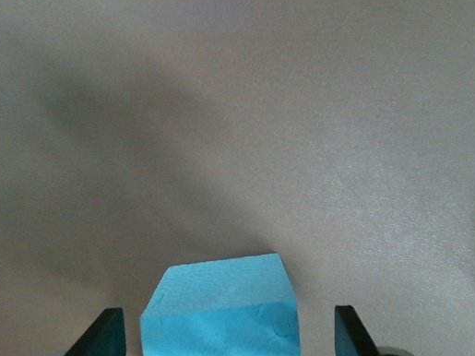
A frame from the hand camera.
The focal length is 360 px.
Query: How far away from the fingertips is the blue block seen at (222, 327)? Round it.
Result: 0.03 m
